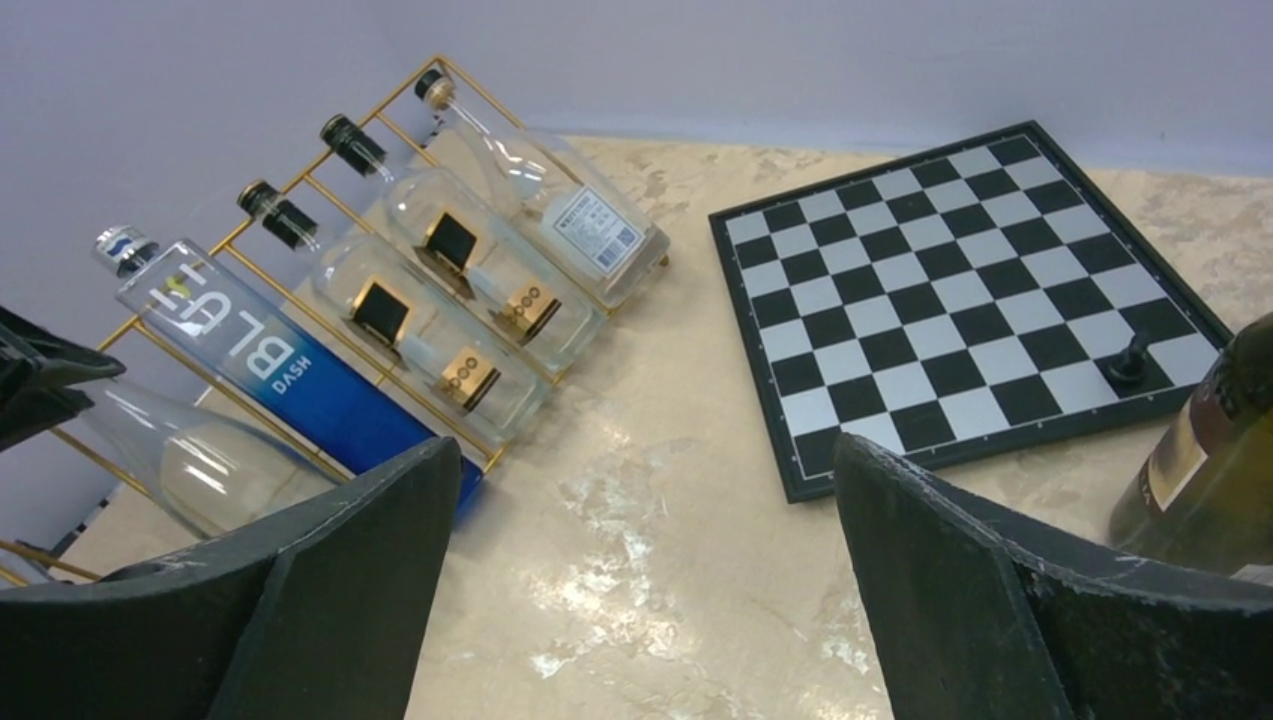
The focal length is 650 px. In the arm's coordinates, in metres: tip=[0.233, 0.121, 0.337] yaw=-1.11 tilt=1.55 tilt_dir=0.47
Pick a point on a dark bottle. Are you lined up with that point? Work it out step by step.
Dark bottle: at (1209, 450)
Spot straight below the gripper: below the image
Error right in the image ~ 0.204 m
Error up in the image ~ 0.080 m
Image right, in the arm's axes = (cos(yaw), sin(yaw)) = (cos(-1.11), sin(-1.11)) = (0.445, -0.896)
Image up, in the arm's axes = (-sin(yaw), cos(yaw)) = (0.896, 0.445)
Move = error right * image right + error up * image up = 0.204 * (0.445, -0.896) + 0.080 * (0.896, 0.445) = (0.162, -0.147) m
New position = tip + move = (0.233, 0.121) + (0.162, -0.147) = (0.395, -0.026) m
Length of the move = sqrt(0.162**2 + (-0.147)**2) = 0.219 m
Lined up (within 0.02 m)? 0.219 >= 0.02, so no
